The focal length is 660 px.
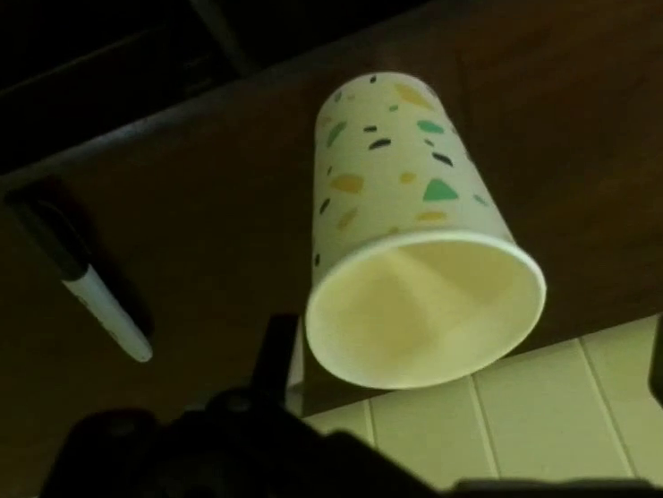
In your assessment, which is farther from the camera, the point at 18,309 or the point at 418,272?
the point at 18,309

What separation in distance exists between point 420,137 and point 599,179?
0.476 feet

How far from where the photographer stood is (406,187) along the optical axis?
0.22 m

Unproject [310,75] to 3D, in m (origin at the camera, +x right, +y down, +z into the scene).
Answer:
(-0.008, -0.073, 0.278)

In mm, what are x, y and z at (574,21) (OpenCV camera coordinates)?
(101, -94, 270)

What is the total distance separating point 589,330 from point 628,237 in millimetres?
95

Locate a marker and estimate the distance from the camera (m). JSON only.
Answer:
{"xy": [88, 278], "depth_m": 0.333}

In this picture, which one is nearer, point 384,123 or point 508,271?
point 508,271

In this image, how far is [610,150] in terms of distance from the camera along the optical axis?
323 mm

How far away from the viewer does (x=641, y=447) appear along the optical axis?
40.6cm

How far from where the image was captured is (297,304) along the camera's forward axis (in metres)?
0.39

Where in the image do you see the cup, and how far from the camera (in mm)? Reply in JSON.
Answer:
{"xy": [399, 165], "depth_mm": 227}

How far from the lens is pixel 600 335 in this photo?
0.45 m

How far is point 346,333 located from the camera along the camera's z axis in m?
0.24

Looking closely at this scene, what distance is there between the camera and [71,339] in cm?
39.7

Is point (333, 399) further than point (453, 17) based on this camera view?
Yes

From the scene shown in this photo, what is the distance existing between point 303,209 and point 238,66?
77 mm

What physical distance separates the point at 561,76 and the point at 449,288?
114 millimetres

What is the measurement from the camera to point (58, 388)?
0.43 m
